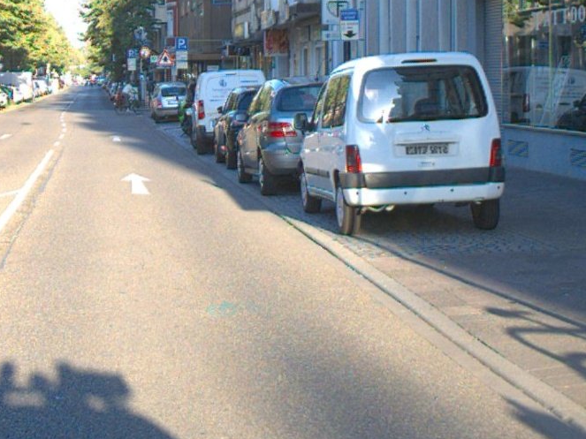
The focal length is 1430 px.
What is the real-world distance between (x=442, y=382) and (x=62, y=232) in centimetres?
793

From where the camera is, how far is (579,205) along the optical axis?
1702 centimetres

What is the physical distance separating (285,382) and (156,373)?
0.73 metres

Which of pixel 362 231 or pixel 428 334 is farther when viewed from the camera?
pixel 362 231

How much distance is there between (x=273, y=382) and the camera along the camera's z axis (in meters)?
7.77

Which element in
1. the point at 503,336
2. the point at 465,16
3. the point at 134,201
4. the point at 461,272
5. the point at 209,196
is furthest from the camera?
the point at 465,16

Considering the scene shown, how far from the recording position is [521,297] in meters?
10.6

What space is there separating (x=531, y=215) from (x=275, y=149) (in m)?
4.69

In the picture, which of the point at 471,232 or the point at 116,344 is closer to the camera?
the point at 116,344

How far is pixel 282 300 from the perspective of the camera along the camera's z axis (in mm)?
10536

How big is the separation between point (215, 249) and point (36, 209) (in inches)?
190

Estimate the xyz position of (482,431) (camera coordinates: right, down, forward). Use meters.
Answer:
(0.87, 0.93, 6.90)

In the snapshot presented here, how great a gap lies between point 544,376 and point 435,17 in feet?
70.8

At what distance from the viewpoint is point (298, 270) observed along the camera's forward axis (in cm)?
1242

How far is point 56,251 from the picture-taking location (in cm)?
1342

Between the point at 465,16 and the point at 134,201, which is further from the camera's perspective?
the point at 465,16

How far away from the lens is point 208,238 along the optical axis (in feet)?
48.8

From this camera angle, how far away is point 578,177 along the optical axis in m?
20.7

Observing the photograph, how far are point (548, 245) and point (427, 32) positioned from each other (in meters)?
16.7

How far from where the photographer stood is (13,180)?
23.3 meters

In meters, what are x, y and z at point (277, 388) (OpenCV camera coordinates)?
(-0.09, 0.84, 7.59)

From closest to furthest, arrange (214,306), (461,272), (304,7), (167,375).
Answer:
(167,375) → (214,306) → (461,272) → (304,7)

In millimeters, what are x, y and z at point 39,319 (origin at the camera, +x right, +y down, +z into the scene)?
(-1668, 631, 9374)
